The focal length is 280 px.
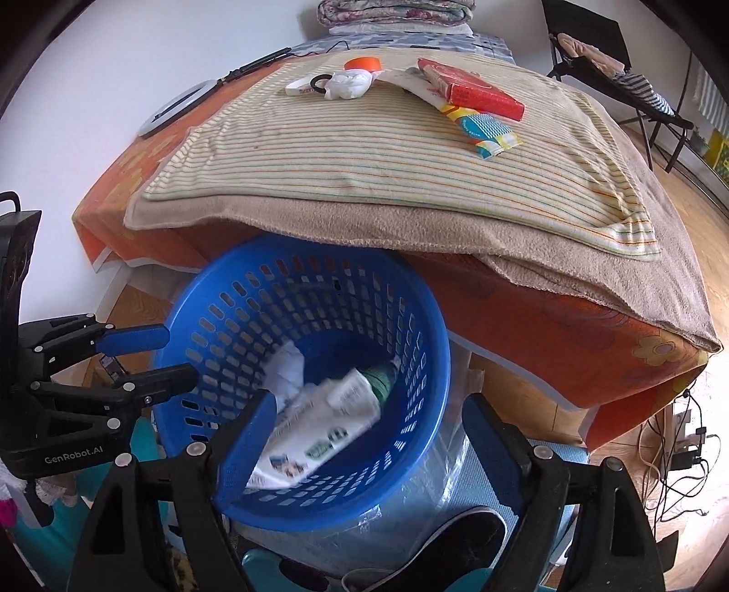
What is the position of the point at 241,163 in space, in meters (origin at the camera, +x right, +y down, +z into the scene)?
(-0.114, -0.140, 0.211)

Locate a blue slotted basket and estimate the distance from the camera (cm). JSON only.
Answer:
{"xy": [273, 296], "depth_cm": 31.1}

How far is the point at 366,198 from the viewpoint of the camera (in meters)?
0.166

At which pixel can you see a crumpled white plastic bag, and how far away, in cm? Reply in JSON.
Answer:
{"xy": [287, 373], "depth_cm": 37.3}

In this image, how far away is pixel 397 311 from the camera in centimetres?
25.8

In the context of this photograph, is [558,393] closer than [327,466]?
Yes

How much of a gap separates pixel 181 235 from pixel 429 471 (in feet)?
1.512

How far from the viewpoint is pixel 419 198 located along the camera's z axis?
15.8 centimetres

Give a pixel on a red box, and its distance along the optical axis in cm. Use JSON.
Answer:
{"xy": [469, 89], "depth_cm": 16.6}

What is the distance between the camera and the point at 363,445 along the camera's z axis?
0.365 meters

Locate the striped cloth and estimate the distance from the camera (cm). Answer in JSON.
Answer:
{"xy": [387, 150], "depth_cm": 19.0}

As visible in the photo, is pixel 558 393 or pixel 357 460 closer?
pixel 558 393

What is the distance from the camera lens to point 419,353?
0.237 meters

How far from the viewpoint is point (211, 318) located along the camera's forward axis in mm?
261

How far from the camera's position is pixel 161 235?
298 millimetres

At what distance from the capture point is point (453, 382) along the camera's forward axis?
0.412 metres

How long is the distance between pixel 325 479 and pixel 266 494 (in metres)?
0.113

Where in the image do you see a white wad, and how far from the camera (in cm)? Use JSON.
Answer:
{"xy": [346, 84], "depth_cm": 22.4}

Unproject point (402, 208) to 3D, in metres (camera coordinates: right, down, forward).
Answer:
(0.022, -0.067, 0.164)

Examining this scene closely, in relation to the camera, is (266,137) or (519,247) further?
(266,137)

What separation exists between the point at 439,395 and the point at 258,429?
113mm

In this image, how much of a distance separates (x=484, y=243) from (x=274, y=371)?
31.9cm

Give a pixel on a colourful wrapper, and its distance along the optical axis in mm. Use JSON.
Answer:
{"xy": [483, 131], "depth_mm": 174}
